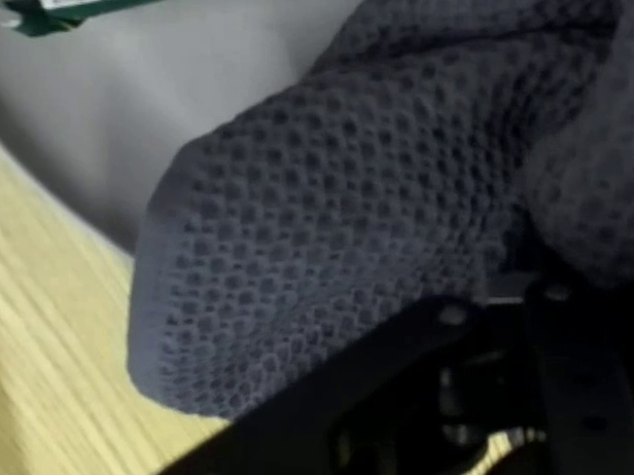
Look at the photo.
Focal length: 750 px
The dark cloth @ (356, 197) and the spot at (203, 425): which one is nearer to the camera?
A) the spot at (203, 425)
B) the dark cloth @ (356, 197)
B
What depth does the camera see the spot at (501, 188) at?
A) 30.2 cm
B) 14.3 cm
B
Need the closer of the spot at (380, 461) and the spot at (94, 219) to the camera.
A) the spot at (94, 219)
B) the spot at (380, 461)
B
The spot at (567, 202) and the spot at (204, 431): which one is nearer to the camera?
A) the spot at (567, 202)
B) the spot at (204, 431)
A
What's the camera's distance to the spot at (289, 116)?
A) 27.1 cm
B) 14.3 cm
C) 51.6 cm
B
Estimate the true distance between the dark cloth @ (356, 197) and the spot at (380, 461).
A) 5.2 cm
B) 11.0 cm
A
